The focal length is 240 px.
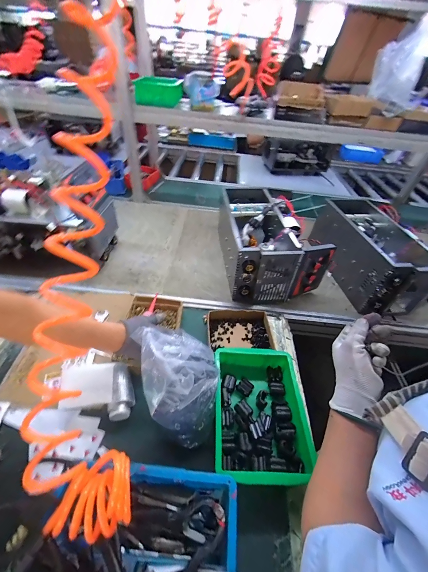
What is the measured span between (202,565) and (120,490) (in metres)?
0.177

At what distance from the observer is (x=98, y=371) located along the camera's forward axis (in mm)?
502

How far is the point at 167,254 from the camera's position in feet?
3.049

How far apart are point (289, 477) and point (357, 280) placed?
63.8cm

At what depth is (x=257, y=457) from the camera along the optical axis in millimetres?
460

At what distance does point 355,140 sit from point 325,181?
529 mm

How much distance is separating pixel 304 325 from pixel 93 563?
0.690 meters

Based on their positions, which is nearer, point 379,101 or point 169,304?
point 169,304

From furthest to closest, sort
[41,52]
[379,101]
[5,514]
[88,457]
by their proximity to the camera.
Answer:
[41,52], [379,101], [88,457], [5,514]

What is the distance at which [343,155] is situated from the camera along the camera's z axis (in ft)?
6.546

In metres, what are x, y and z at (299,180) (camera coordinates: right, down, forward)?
(0.583, -0.719, 1.624)

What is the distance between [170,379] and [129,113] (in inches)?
42.25

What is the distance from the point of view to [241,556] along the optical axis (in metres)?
0.366

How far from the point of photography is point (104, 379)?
49.7 cm

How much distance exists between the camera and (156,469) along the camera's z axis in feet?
1.265

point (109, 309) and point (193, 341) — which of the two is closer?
point (193, 341)

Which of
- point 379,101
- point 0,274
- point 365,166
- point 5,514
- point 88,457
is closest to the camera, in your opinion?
point 5,514

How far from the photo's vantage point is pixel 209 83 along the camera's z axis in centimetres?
91.2

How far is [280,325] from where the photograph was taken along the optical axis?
0.706 meters

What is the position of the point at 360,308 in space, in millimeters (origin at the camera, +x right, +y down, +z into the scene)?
(505, 76, 823)

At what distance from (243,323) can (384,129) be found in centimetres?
103.9

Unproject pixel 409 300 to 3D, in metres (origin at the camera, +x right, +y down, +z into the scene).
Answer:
(0.649, 0.047, 0.792)

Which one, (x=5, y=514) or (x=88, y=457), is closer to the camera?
(x=5, y=514)
